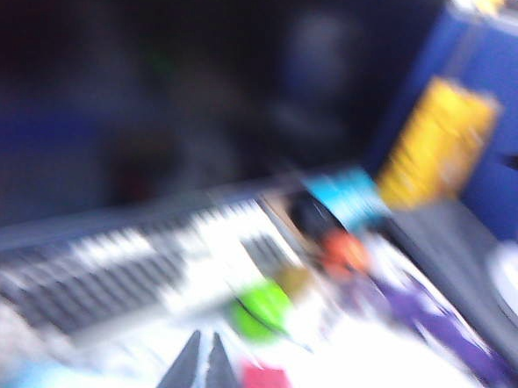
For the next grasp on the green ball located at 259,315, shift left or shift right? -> right
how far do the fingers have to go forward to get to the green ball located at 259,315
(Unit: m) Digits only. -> 0.300
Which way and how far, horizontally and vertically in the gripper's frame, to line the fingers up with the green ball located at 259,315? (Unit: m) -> 0.025 to the right and 0.324 down
